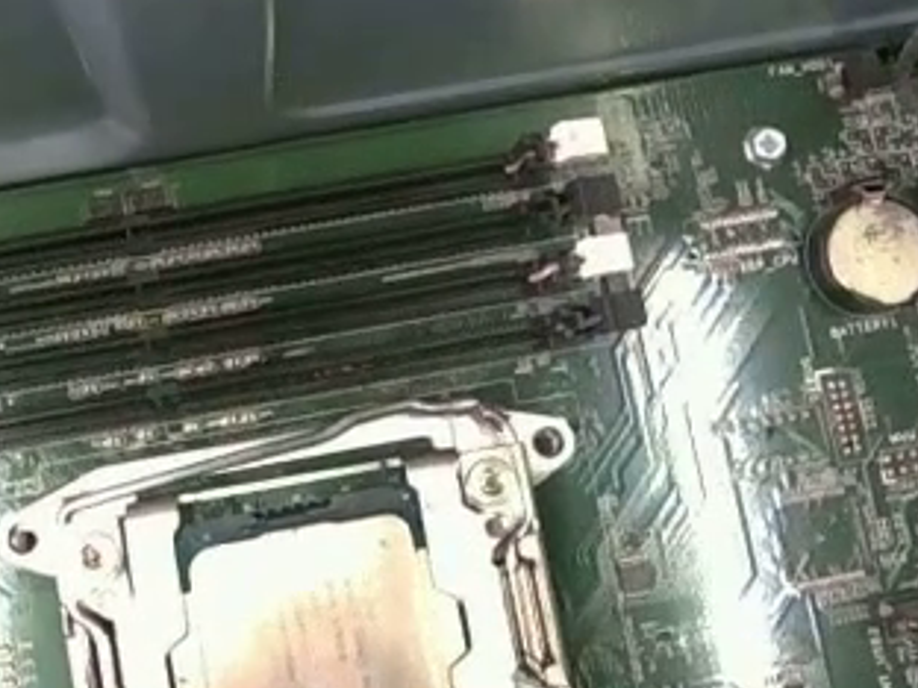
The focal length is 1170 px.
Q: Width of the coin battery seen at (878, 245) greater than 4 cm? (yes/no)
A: No.
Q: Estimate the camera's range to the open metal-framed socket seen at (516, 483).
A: Along the camera's viewing axis, the open metal-framed socket seen at (516, 483) is 21 cm out.
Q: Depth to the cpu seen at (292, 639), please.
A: From the lens, the cpu seen at (292, 639) is about 20 cm away.
